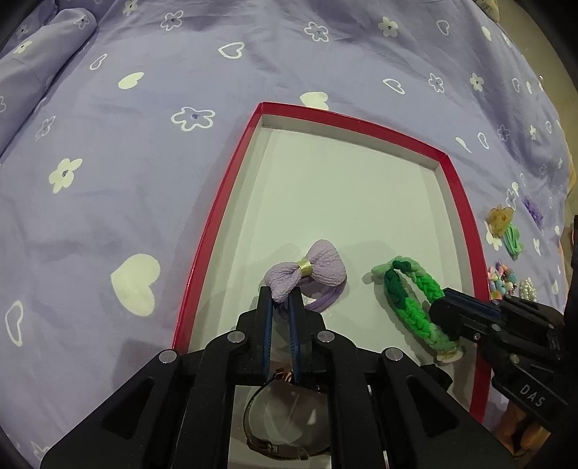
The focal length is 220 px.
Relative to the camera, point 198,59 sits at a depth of 211 mm.
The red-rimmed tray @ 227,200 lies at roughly 142 mm from the camera.
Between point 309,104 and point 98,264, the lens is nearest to point 98,264.
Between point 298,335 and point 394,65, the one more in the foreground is point 298,335.
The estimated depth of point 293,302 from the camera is 99 mm.
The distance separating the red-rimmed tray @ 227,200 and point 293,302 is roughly 80 mm.
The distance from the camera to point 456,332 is 95 mm.
